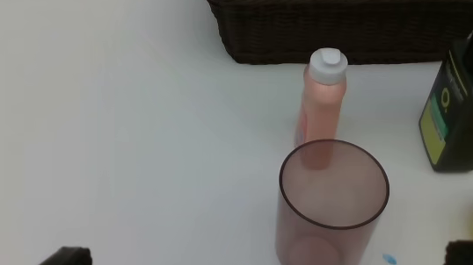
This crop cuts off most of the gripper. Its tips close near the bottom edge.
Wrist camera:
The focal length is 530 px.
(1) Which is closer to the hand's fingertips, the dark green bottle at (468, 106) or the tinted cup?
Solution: The tinted cup
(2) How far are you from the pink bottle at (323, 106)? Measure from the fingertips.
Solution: 11.3 inches
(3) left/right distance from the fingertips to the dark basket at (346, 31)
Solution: Right by 3.6 inches
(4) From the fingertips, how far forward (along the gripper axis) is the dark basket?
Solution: 16.4 inches
